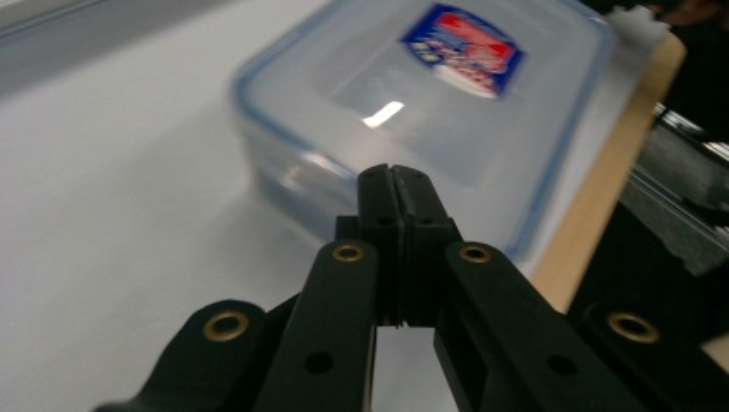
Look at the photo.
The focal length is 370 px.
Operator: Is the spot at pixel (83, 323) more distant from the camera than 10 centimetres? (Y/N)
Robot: Y
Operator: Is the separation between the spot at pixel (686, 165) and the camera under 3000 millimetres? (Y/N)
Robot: Y
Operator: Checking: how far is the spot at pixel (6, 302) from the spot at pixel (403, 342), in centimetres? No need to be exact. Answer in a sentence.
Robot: distance from the spot at pixel (6, 302) to the spot at pixel (403, 342) is roughly 16 centimetres
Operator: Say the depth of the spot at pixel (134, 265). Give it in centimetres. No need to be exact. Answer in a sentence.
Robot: The depth of the spot at pixel (134, 265) is 16 centimetres.
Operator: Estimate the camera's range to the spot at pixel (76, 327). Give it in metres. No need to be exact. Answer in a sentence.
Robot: The range from the camera to the spot at pixel (76, 327) is 0.15 metres.
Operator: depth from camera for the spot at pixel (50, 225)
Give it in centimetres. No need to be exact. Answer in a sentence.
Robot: From the viewpoint of this photo, the spot at pixel (50, 225) is 16 centimetres away.
